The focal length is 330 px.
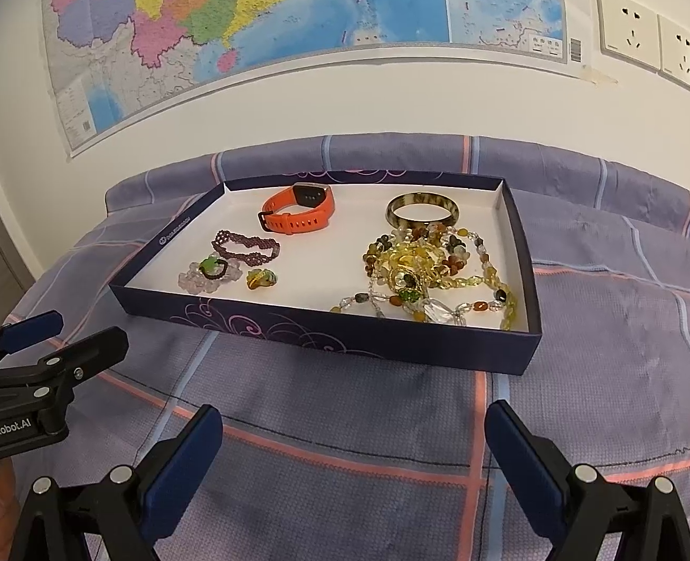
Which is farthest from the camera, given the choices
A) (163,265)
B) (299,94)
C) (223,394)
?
(299,94)

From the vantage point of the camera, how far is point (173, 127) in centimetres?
42.3

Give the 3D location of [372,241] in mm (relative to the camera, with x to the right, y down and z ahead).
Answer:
(21, -30, 248)

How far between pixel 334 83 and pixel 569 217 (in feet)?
0.965

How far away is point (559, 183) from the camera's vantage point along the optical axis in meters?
0.300

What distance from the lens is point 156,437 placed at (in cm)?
14.0

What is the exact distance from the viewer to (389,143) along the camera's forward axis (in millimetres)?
349

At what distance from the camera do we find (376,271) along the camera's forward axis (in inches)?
8.33

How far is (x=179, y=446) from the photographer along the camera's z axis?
7.4 centimetres

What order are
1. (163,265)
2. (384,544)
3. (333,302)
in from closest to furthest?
(384,544), (333,302), (163,265)

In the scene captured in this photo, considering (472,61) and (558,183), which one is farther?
(558,183)

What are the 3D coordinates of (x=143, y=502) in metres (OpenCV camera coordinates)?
(-0.048, 0.050, 0.052)

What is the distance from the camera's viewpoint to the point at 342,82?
1.095ft

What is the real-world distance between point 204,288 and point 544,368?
9.14 inches

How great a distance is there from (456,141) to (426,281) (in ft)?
0.709

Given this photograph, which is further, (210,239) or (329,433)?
(210,239)

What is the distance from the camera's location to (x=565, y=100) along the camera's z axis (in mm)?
261

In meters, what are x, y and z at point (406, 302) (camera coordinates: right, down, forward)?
(0.036, 0.013, 0.187)

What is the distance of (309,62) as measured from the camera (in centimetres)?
32.5

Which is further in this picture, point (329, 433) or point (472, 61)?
point (472, 61)

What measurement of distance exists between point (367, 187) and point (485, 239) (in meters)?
0.122

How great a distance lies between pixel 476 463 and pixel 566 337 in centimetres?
9.4

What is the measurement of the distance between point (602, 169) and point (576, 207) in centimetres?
9.4
